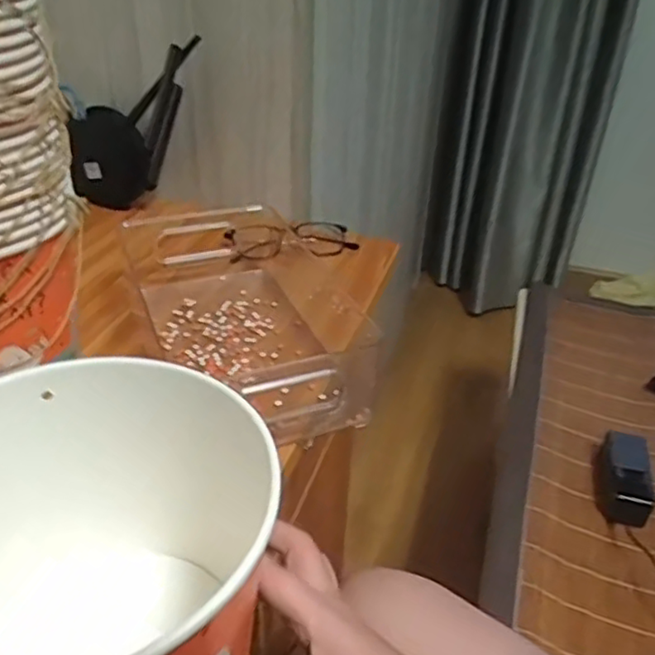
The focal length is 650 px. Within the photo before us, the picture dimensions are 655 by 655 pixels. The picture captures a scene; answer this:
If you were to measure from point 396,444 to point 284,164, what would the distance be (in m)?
0.879

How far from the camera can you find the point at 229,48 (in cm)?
69.7

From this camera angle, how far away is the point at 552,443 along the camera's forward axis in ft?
3.068

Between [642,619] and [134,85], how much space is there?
83.7cm

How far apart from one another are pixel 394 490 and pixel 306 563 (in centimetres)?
109.5

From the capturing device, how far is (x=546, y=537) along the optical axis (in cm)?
80.0

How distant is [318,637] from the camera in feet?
1.108

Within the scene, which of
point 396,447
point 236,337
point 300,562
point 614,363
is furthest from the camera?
point 396,447

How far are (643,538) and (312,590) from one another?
0.621m

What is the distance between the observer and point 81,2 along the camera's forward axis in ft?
2.345

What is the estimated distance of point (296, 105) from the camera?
0.719m

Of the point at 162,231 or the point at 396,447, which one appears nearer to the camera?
the point at 162,231

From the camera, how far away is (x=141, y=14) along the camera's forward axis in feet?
2.287

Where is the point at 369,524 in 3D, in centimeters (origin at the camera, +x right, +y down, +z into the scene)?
(8.4, 39.5, 129.3)

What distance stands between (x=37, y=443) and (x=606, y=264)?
225.1 cm

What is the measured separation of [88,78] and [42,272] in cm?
42.3

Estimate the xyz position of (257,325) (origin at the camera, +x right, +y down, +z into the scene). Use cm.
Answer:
(-6.3, -0.2, 58.2)

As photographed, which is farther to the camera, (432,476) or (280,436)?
(432,476)

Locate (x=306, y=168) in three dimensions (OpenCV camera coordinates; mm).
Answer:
(-25, -191, 775)

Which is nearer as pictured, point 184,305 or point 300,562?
point 300,562

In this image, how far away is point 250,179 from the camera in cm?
76.7

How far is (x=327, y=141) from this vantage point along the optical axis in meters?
1.126

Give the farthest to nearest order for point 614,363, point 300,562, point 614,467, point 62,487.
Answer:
1. point 614,363
2. point 614,467
3. point 300,562
4. point 62,487
